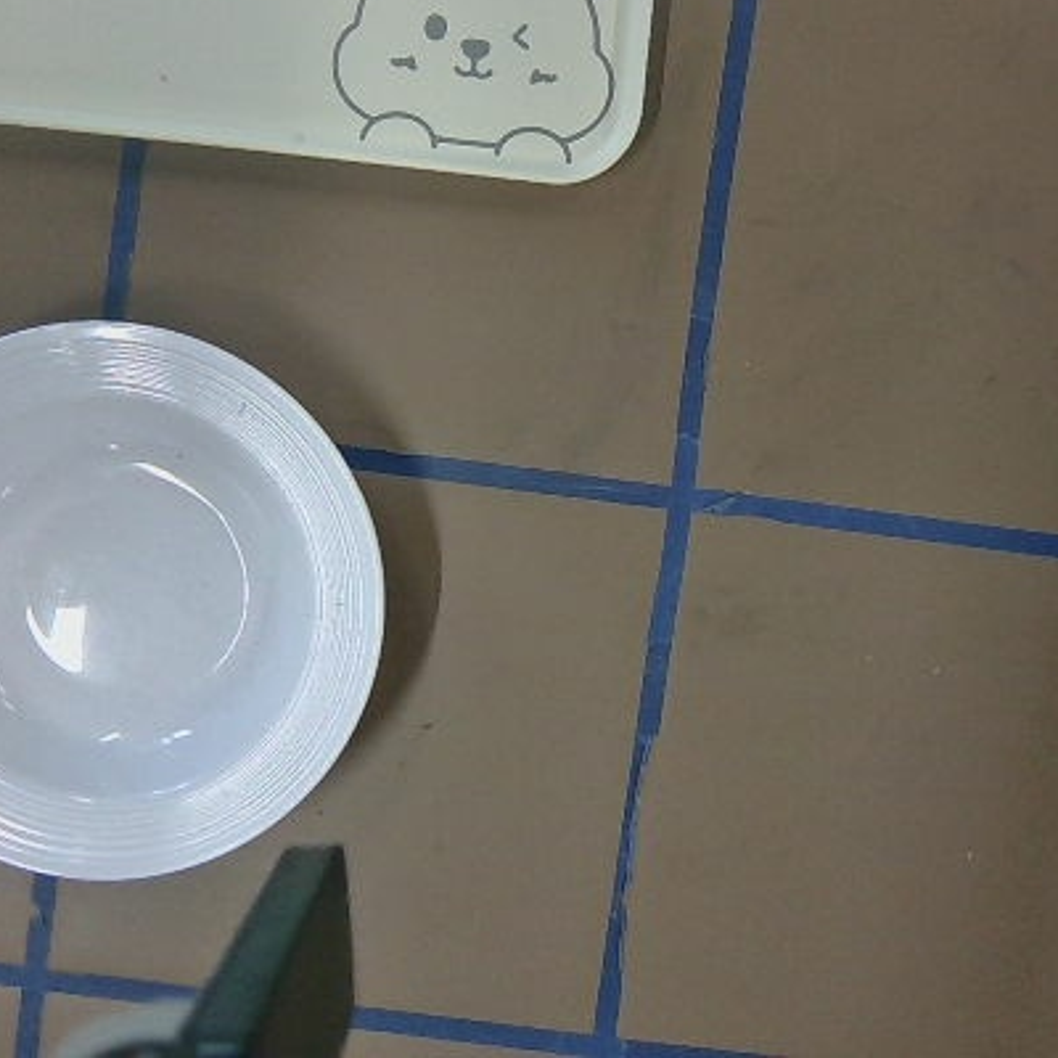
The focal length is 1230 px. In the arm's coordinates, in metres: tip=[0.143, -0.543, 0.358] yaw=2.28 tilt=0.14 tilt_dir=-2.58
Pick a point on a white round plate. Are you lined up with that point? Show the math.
White round plate: at (104, 580)
Going straight down, the gripper lands at: (640, 584)
Error right in the image ≈ -0.222 m
Error up in the image ≈ 0.007 m
Image right, in the arm's axes = (cos(yaw), sin(yaw)) = (cos(2.28), sin(2.28)) = (-0.651, 0.759)
Image up, in the arm's axes = (-sin(yaw), cos(yaw)) = (-0.759, -0.651)
Move = error right × image right + error up × image up = -0.222 × (-0.651, 0.759) + 0.007 × (-0.759, -0.651) = (0.139, -0.173) m
Goal = tip + move = (0.143, -0.543) + (0.139, -0.173) = (0.282, -0.716) m
Distance to move = √(0.139² + (-0.173)²) = 0.222 m
Lined up (within 0.02 m)? 0.222 ≥ 0.02, so no
